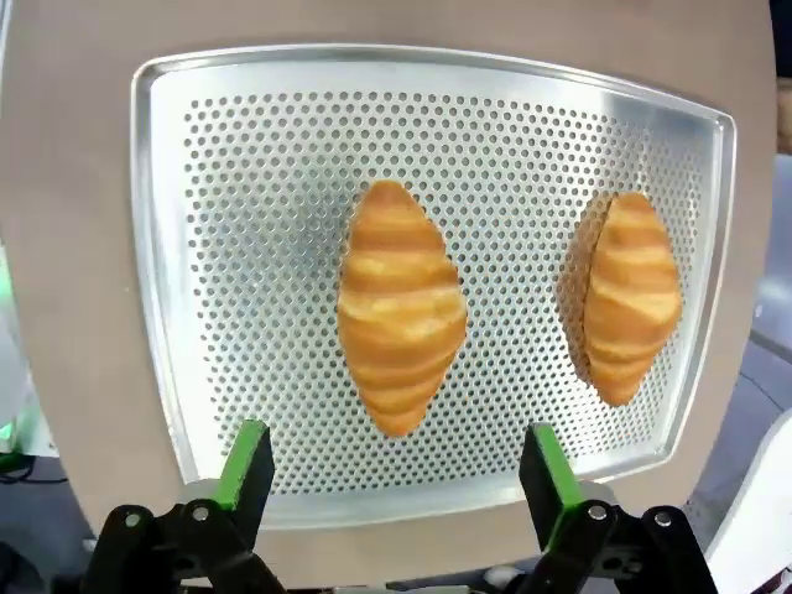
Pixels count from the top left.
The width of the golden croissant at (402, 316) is 6.4 cm.
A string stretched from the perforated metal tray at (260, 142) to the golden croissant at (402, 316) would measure 11.8 cm.
